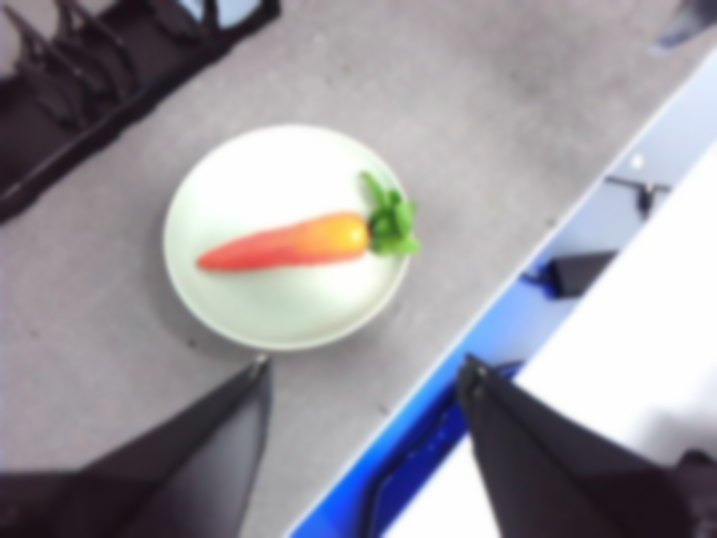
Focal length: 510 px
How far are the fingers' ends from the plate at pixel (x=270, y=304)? approx. 0.303 meters
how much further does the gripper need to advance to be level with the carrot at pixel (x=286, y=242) approx. 0.281 meters
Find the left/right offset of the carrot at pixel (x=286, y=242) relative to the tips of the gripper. 0.065 meters left
